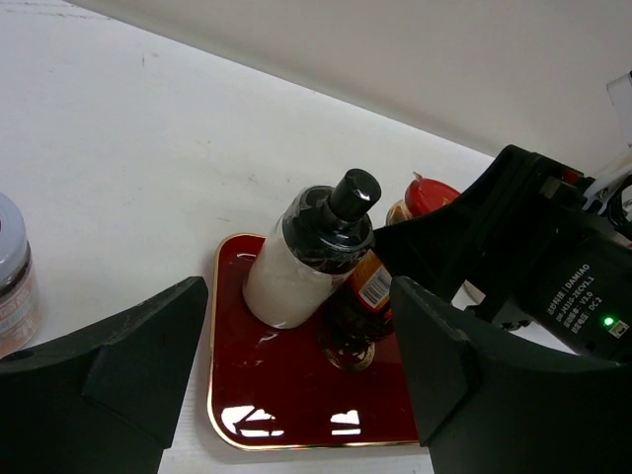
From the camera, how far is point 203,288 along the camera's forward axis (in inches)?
5.85

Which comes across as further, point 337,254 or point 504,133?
point 504,133

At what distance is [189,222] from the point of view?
33.1 cm

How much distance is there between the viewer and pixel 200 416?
9.80 inches

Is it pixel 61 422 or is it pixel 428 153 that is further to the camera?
pixel 428 153

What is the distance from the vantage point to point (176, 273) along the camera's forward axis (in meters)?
0.30

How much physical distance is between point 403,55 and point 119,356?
0.57 meters

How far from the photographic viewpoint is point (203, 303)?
14.7cm

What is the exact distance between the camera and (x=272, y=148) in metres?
0.43

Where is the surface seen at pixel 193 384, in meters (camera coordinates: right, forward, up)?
(-0.078, 0.258, -0.095)

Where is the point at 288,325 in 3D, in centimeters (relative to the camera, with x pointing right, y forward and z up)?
(-1.5, 29.9, -6.4)

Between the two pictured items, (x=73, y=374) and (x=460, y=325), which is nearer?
(x=73, y=374)

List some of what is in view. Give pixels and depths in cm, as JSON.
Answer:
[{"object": "black-capped white bottle", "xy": [302, 266], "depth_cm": 23.9}, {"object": "tray", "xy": [286, 404], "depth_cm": 27.5}]

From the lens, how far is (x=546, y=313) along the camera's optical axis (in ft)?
0.60

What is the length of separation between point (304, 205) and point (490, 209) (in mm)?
103

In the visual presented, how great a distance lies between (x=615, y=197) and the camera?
18.6 cm

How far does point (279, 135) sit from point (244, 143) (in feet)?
0.18

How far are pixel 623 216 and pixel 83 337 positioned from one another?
239 millimetres
